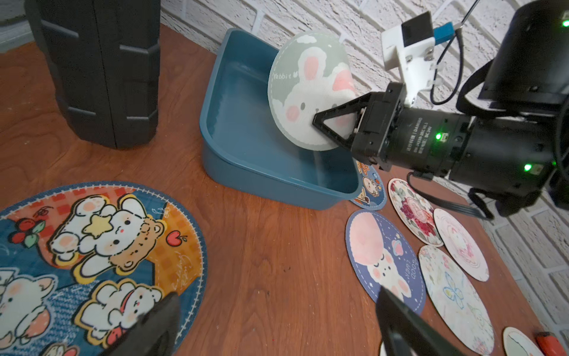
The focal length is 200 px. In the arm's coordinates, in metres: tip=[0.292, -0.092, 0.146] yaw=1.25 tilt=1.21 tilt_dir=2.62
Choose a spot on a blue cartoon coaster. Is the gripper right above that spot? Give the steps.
Blue cartoon coaster: pixel (380, 251)
Going straight down, the gripper lands at: (214, 327)
Offset right in the picture ≈ 0.264 m
Offset up in the picture ≈ 0.113 m
Picture right, in the arm's axes = (cos(yaw), sin(yaw)) = (cos(1.25), sin(1.25)) = (0.315, 0.949)
Picture up, in the arm's axes = (-sin(yaw), cos(yaw)) = (-0.949, 0.315)
Move = offset right * picture right + offset up * picture up = 0.264 * (0.315, 0.949) + 0.113 * (-0.949, 0.315) = (-0.024, 0.286) m
New position = tip + move = (0.292, -0.092) + (-0.024, 0.286) = (0.268, 0.194) m
Length of the move = sqrt((-0.024)^2 + 0.286^2) = 0.287 m
Lined up (within 0.02 m)? 0.287 >= 0.02, so no
